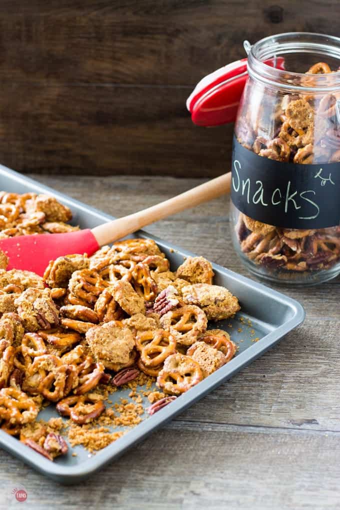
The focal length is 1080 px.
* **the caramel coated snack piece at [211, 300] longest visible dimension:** 5.2 centimeters
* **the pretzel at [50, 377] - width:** 4.0 centimeters
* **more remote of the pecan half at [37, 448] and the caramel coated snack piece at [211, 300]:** The caramel coated snack piece
